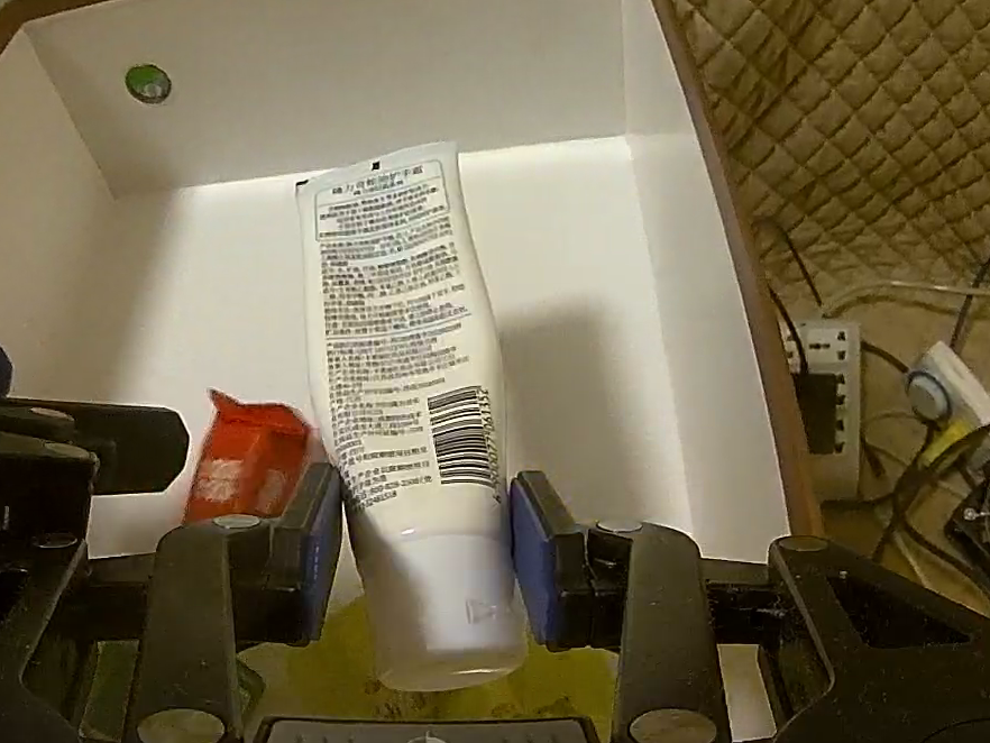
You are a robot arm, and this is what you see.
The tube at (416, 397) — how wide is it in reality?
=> 3.4cm.
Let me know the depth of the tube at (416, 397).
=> 15.3cm.
